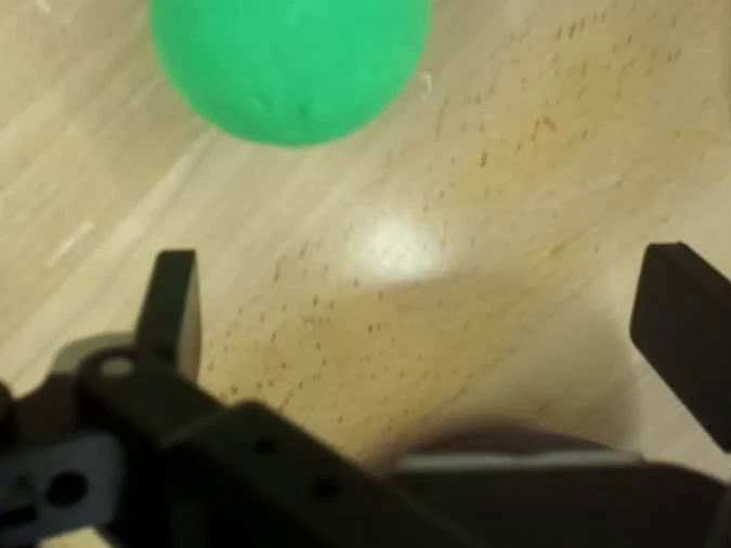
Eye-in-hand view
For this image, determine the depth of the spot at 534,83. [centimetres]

Roughly 22.5 centimetres

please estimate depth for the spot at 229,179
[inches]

Roughly 8.5 inches

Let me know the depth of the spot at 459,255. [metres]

Roughly 0.247 metres

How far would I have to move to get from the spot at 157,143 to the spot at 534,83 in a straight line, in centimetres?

Roughly 10.6 centimetres

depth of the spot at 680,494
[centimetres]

Roughly 9.4 centimetres

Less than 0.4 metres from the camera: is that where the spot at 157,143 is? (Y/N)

Y

